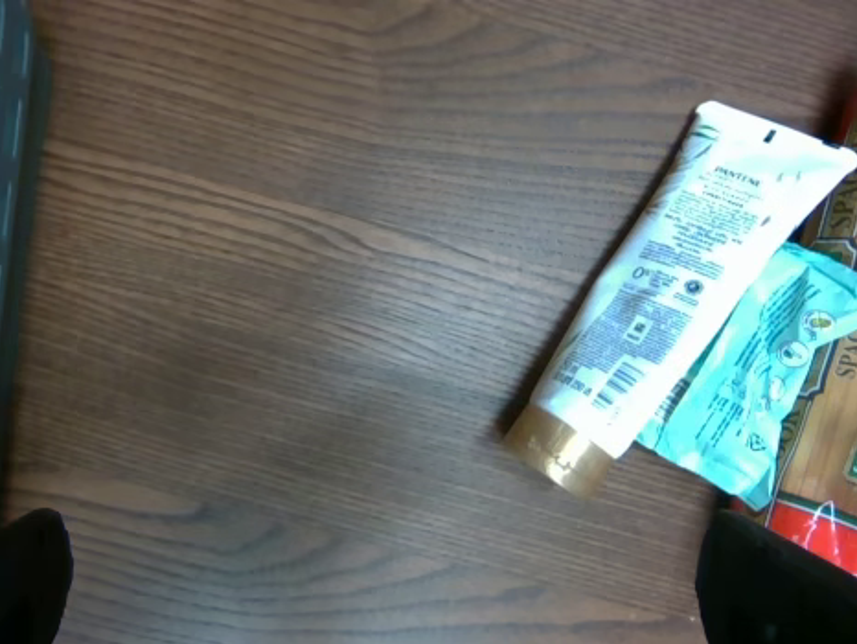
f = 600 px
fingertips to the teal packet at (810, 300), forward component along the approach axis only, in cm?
Around 18.6 centimetres forward.
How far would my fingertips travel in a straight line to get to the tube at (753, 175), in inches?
Around 11.3 inches, I'd say.
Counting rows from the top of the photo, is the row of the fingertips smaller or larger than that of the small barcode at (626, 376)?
The row number is larger for the fingertips.
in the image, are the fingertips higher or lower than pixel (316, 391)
The fingertips are lower in the image.
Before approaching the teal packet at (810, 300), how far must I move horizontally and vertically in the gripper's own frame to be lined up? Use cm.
You'd move 20.5 centimetres to the right and 3.7 centimetres down.
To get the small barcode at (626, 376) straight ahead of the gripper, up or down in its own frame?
It's down in the gripper's frame.
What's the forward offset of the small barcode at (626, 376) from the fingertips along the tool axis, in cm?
16.4 centimetres from the fingertips.
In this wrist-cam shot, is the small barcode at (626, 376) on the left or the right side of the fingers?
My answer: right.
